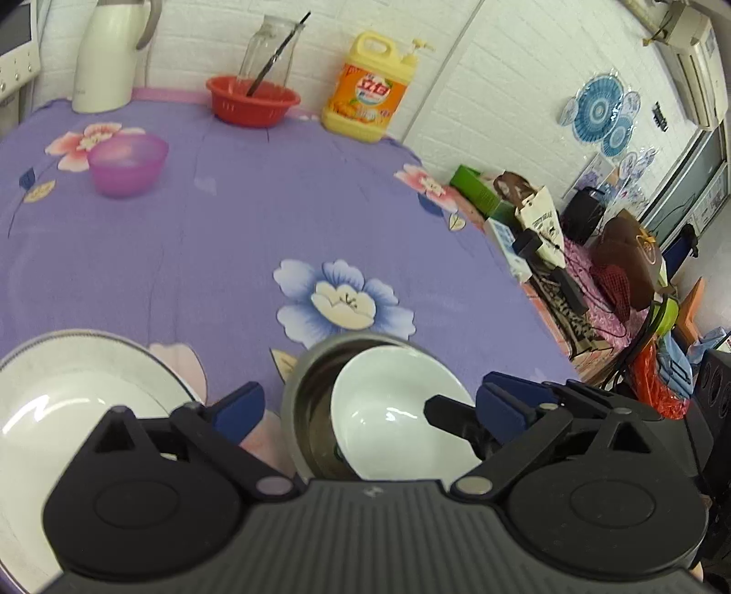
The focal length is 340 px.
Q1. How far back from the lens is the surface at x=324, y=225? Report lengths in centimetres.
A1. about 40.1 cm

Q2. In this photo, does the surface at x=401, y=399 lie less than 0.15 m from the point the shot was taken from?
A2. no

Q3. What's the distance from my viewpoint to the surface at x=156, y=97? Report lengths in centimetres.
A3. about 47.4 cm

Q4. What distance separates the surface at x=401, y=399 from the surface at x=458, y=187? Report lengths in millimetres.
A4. about 878 mm

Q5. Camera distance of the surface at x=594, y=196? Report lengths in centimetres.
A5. about 123.6 cm

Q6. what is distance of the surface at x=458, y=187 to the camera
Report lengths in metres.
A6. about 0.973 m

